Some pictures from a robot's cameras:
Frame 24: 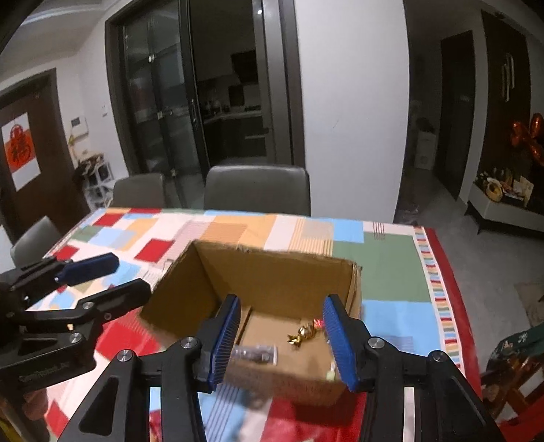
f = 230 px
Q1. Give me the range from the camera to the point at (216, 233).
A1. 60.0 centimetres

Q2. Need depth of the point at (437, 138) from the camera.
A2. 246.6 centimetres

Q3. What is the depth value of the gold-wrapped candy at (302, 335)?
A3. 30.8 centimetres

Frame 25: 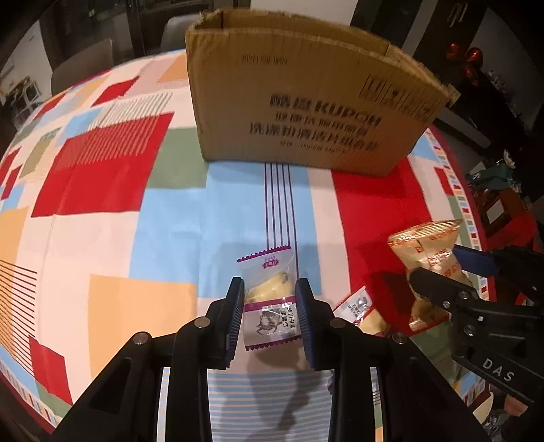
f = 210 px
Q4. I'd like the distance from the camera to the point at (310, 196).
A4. 22.0 centimetres

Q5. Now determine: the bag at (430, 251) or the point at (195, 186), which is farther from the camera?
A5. the point at (195, 186)

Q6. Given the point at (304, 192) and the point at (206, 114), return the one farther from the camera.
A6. the point at (304, 192)

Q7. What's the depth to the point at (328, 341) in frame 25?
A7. 6.9 centimetres

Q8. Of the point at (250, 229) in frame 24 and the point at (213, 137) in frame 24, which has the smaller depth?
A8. the point at (250, 229) in frame 24

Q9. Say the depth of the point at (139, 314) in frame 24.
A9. 20.9 centimetres

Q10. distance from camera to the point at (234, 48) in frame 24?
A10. 268.3 centimetres

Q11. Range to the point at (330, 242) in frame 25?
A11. 20.2 centimetres

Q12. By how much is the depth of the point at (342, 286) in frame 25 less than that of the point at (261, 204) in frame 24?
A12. 52.4 centimetres

